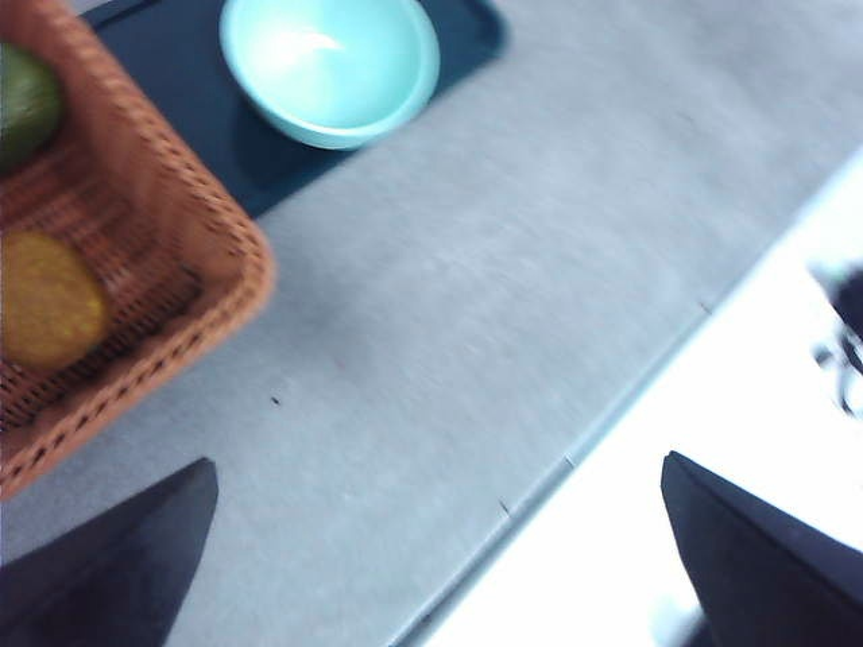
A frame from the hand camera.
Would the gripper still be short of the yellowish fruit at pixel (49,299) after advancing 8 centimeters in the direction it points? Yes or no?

Yes

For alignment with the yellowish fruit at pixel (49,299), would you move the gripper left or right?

left

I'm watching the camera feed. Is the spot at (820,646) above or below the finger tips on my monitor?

Below

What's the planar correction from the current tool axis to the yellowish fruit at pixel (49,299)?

Left 18.8 centimeters / down 2.1 centimeters

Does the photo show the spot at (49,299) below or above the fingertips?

Above

